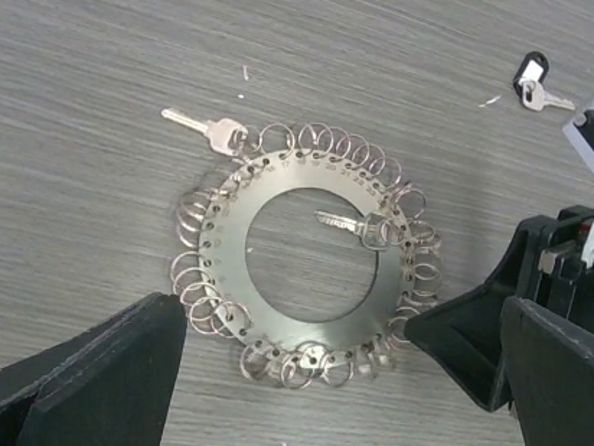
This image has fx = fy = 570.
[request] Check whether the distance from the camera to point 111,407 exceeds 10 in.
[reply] Nope.
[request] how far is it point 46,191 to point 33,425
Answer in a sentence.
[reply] The segment joining point 46,191 and point 33,425 has a length of 11 in.
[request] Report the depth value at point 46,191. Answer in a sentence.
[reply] The distance from the camera to point 46,191 comes out to 13 in.
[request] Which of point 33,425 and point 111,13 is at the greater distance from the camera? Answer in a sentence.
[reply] Depth comparison of point 33,425 and point 111,13: the farther is point 111,13.
